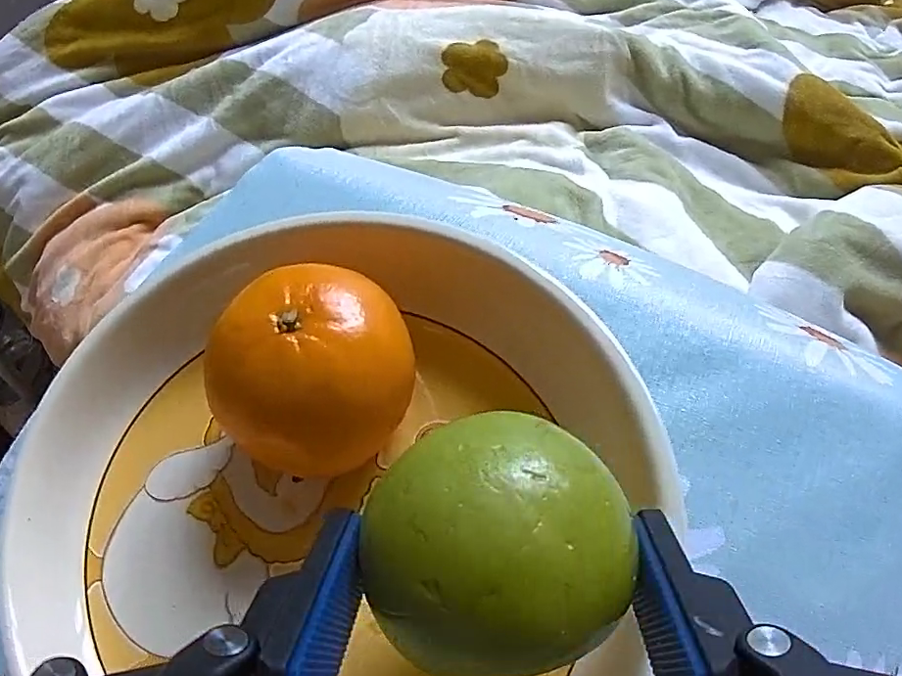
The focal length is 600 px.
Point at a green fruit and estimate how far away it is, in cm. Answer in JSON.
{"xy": [498, 546], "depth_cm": 9.0}
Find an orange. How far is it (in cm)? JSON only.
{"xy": [307, 374], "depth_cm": 13.8}
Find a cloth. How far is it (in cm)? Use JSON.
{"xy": [868, 516], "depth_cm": 15.7}
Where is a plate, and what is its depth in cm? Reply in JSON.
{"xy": [144, 533], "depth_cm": 16.6}
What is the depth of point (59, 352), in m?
0.510
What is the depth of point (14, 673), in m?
0.116
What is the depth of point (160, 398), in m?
0.187
